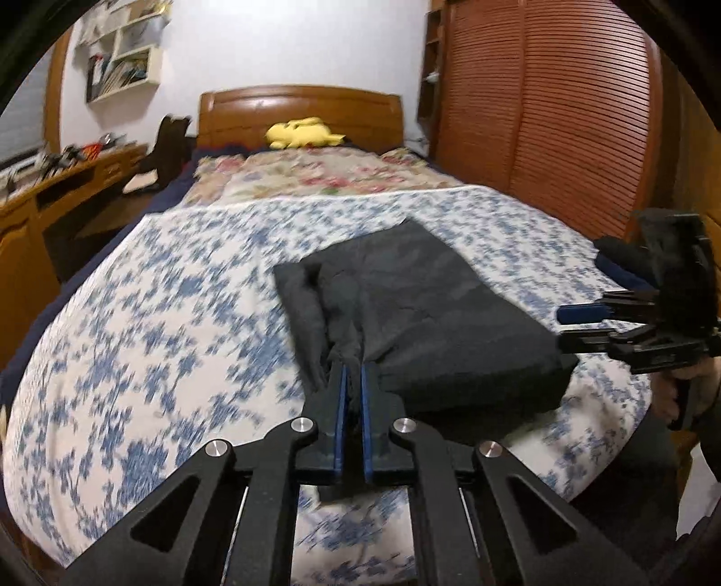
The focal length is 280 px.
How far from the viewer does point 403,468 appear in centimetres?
6.4

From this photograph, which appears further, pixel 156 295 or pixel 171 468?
pixel 156 295

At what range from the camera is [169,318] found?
308mm

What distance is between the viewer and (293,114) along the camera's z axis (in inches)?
56.80

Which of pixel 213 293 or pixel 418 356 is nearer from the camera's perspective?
pixel 418 356

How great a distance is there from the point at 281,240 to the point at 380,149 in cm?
157.9

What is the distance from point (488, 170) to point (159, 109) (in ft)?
6.73

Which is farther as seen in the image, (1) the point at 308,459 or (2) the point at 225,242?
(2) the point at 225,242

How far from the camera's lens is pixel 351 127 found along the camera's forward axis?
1.59 metres

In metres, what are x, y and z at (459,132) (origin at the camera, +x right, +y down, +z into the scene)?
(0.606, -0.993, 1.296)

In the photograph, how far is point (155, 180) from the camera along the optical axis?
103.5 cm

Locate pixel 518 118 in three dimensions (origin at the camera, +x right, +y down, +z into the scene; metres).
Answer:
(0.734, -0.832, 0.874)

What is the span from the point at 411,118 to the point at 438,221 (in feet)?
5.35

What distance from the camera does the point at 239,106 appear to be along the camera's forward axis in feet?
4.32

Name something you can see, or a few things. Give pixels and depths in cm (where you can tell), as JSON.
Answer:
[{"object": "dark grey garment", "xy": [428, 307]}, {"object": "blue-flowered bed sheet", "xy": [158, 316], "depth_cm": 31.0}, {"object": "wooden headboard", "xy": [298, 108], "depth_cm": 143.6}, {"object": "slatted wardrobe", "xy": [541, 113], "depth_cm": 74.4}]

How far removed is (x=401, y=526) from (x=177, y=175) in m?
1.49

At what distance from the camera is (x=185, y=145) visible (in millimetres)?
1120

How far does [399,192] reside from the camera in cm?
84.2
